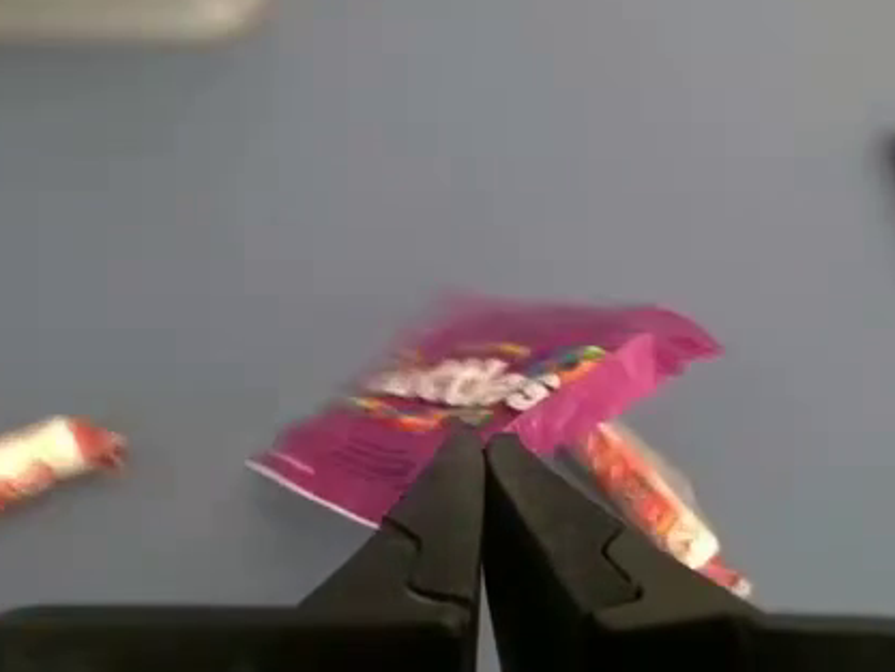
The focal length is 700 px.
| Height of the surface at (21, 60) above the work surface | 0.0 in |
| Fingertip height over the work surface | 2.7 in |
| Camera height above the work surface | 6.8 in |
